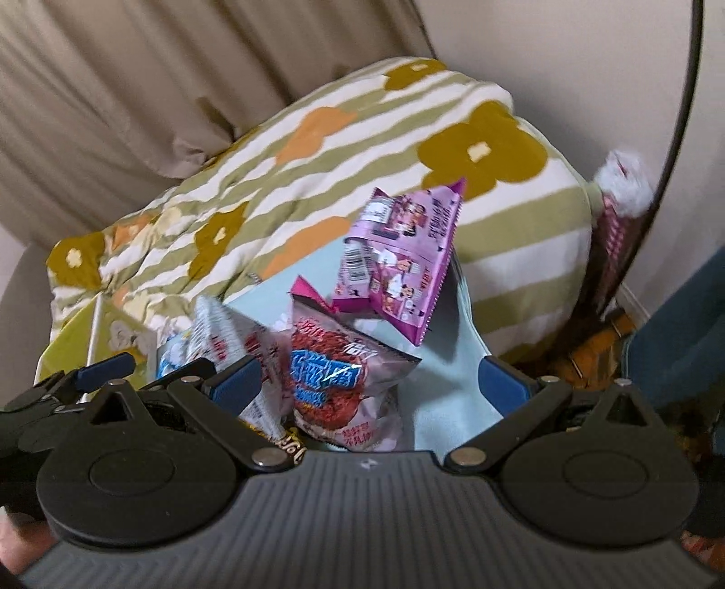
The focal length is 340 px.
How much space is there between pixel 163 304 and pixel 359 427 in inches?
30.02

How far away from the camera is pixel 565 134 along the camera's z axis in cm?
65.1

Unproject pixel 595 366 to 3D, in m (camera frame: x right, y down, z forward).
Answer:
(0.593, 0.209, 0.710)

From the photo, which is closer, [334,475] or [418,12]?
[334,475]

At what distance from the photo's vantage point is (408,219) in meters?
0.235

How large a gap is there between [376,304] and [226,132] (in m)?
1.226

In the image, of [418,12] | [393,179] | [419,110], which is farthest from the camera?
[418,12]

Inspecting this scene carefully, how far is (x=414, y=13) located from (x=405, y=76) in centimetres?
39.3

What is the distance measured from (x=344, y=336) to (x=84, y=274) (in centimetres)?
128.7

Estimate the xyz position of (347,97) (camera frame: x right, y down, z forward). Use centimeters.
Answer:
(-5.6, -55.2, 88.1)

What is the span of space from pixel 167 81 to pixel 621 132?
136.4cm

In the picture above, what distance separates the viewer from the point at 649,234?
54.1cm

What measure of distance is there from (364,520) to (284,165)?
0.895 m

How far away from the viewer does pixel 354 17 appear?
0.932 metres

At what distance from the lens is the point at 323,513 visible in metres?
0.044

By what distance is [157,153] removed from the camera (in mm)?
1048

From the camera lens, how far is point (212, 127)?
1092 mm

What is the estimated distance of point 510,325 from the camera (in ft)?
1.746

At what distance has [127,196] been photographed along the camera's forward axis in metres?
1.229

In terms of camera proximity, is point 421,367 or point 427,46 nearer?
point 421,367

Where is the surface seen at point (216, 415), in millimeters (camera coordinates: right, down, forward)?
(-36, 31, 70)

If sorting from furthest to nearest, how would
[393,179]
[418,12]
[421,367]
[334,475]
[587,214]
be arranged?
[418,12]
[393,179]
[587,214]
[421,367]
[334,475]
